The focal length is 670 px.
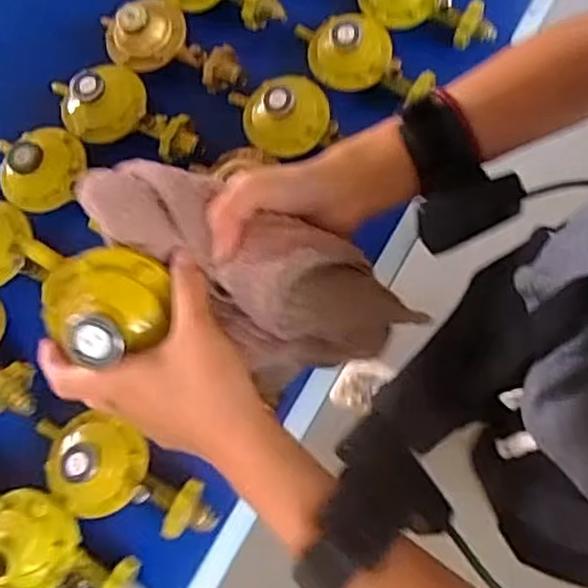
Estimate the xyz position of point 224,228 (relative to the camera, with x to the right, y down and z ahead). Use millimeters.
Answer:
(-40, -41, 398)

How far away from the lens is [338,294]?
0.414 metres

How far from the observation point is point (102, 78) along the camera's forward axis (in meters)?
0.641

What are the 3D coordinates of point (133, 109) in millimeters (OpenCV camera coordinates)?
(-155, -184, 654)

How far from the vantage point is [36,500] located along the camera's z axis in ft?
1.949

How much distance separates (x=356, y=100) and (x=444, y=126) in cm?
25.2

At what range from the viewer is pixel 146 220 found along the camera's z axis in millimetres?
397

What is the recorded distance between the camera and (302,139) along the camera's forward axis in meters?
0.630

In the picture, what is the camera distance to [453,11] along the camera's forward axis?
63.6 cm

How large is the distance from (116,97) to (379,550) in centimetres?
49.3

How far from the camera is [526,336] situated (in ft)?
1.684

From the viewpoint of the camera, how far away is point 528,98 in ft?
1.287

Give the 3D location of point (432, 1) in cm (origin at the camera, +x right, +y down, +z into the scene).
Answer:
(14.1, -29.9, 63.6)

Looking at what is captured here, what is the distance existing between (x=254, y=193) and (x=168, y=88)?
32.3 cm

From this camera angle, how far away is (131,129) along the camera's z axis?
2.156 ft

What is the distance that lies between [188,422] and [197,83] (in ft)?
1.398

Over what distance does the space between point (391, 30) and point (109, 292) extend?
1.378 feet

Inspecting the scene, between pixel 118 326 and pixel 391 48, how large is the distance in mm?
417
